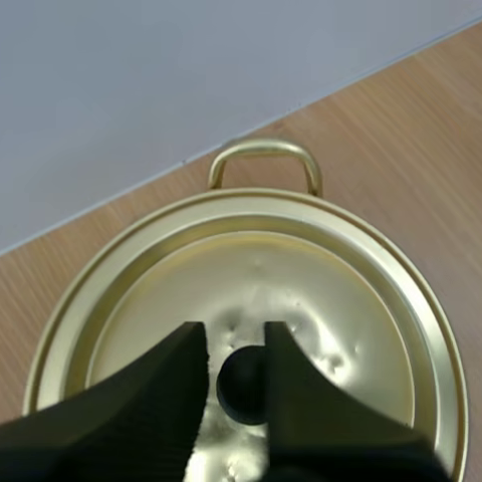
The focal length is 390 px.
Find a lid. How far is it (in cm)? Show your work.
Pixel: (233, 260)
Endpoints: (54, 312), (441, 308)
Span in pixels = √((441 − 54)² + (312 − 308)²) = 387 px
Actual span ≈ 16.2 cm
Depth = focal length × actual span / span in pixels = 390 × 16.2 / 387 = 16.3 cm
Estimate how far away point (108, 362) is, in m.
0.159
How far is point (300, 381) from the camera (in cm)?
8.0
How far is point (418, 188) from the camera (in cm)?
27.4
